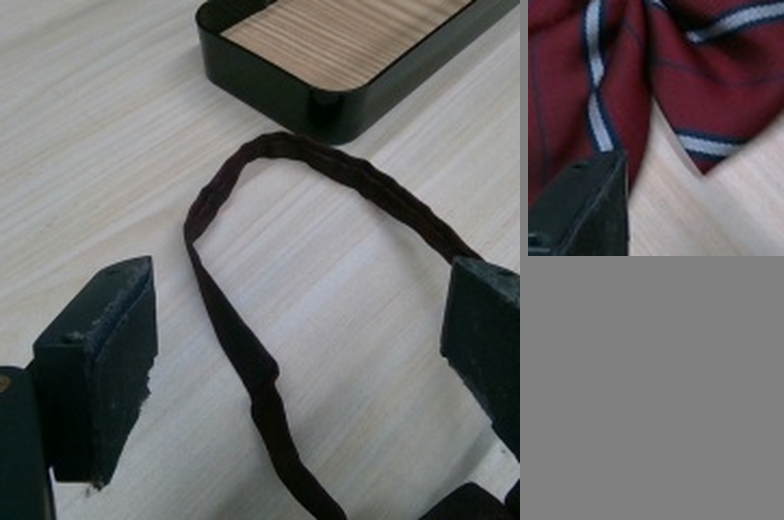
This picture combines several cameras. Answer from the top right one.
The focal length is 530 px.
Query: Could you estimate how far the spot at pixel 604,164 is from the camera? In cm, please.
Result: 9.3 cm
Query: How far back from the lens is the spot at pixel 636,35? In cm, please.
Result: 15.5 cm
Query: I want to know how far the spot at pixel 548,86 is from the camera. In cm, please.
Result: 15.9 cm
